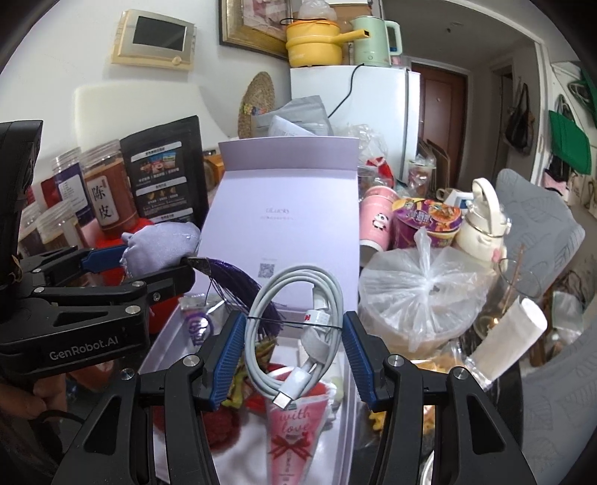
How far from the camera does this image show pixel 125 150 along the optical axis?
0.248 meters

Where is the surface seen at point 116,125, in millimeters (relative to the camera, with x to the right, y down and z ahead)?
(-351, -255, 298)

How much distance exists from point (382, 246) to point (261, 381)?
32.1 cm

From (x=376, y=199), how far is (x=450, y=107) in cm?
349.7

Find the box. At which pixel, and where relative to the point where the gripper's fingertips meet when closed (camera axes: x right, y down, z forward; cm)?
[287,194], offset (-1.0, -12.4, 19.6)

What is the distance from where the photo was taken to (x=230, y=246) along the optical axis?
29.8 centimetres

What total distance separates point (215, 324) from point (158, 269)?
14.1cm

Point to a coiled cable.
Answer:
[294,309]

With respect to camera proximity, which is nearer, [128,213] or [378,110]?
[128,213]

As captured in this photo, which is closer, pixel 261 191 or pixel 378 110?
pixel 261 191

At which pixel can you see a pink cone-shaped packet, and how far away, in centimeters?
(289, 436), 16.1 centimeters

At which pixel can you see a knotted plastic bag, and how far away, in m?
[421,294], 0.207 m

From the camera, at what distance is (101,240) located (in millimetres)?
223

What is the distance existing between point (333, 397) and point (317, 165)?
31.5cm

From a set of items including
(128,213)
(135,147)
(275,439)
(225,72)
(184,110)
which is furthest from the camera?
(225,72)

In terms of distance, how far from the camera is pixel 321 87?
70.0 cm

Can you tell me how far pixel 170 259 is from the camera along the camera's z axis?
0.421 feet

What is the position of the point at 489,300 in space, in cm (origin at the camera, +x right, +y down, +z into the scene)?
(30.1, 7.1, 25.2)

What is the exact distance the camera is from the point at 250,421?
195mm

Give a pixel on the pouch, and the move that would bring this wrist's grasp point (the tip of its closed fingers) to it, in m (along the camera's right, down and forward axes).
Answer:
(161, 243), offset (-0.085, -0.044, 0.000)

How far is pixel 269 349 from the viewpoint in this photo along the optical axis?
22.1 cm

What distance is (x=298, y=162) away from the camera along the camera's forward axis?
0.339 meters
